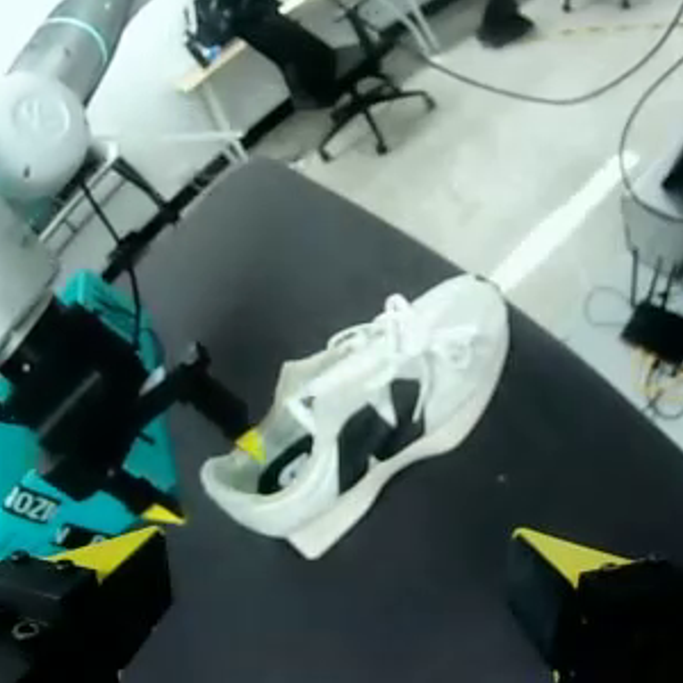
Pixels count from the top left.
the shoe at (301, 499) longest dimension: 28.4 cm
